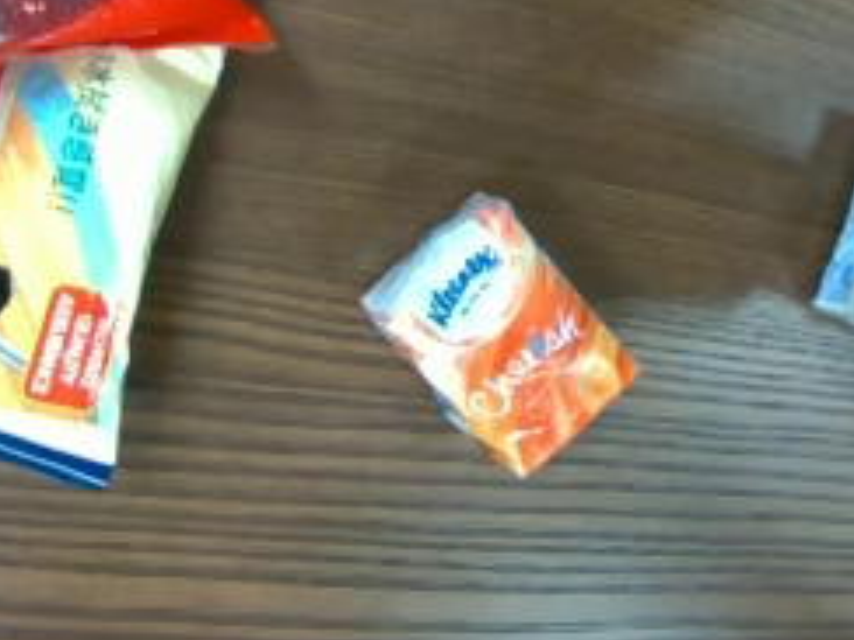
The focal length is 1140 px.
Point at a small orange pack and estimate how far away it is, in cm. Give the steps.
Position in the image: (481, 313)
Endpoints: (425, 246), (578, 433)
Apparent size = √((578 − 425)² + (433 − 246)²) = 242 px
Physical size ≈ 7.4 cm
Depth = focal length × physical size / apparent size = 1140 × 7.4 / 242 = 34.9 cm
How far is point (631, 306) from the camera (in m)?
0.386
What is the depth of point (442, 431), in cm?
36.3
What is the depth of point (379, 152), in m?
0.338
